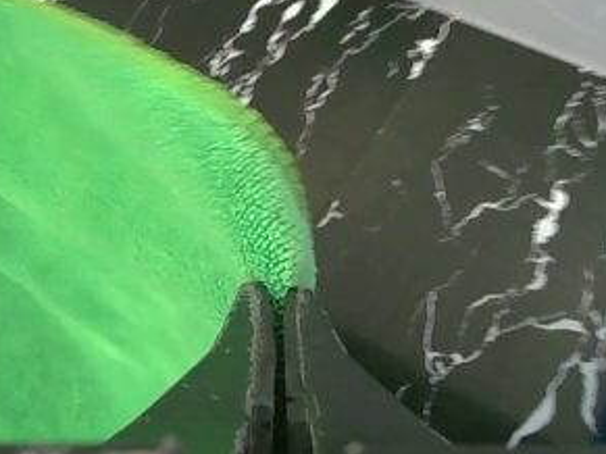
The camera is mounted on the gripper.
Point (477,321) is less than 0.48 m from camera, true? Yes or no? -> Yes
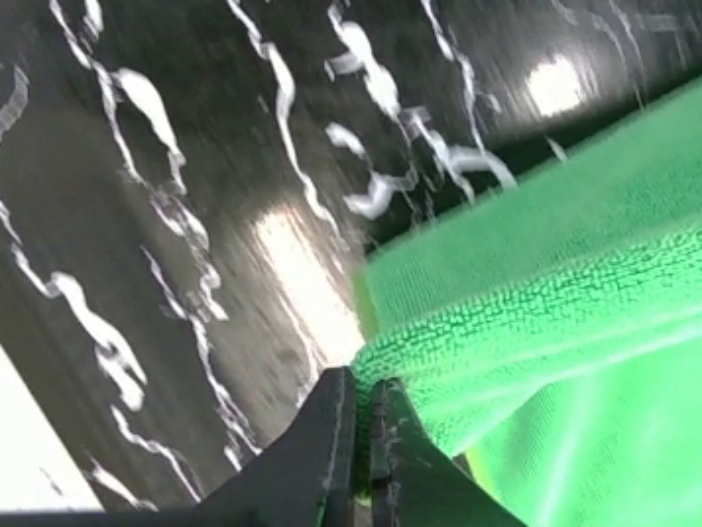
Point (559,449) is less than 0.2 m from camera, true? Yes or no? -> No
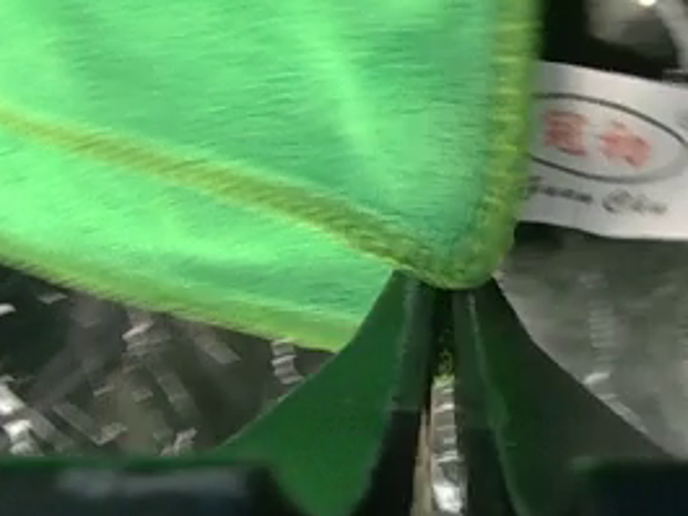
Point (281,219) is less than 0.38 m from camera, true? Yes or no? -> Yes
